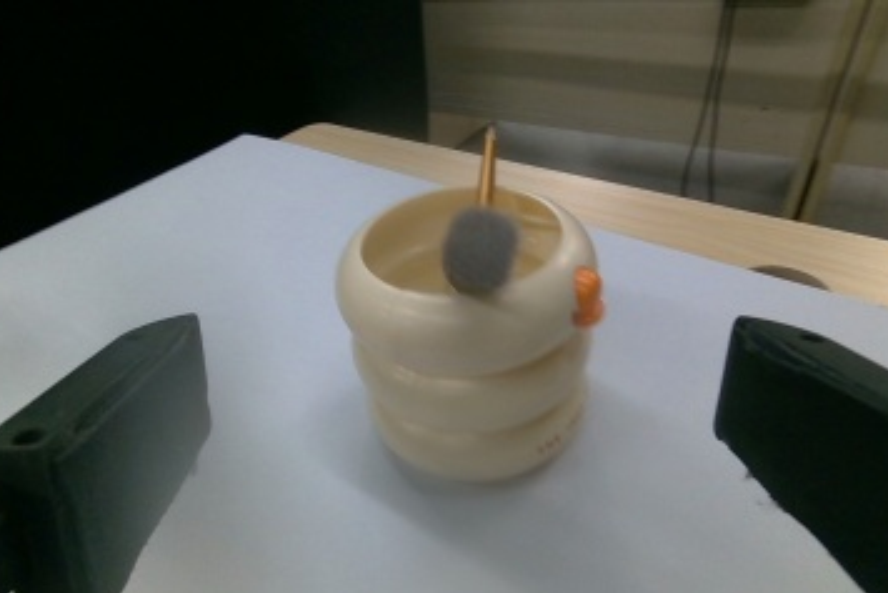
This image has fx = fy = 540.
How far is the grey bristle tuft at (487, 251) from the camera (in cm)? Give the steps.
Physical size ≈ 2.1 cm
Endpoints: (444, 251), (514, 251)
Size in pixels = 514 − 444 = 70 px
Distance = focal length × physical size / size in pixels = 540 × 2.1 / 70 = 16.2 cm
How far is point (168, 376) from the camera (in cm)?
7.8
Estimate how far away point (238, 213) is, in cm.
47.0
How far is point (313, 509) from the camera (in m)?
0.237
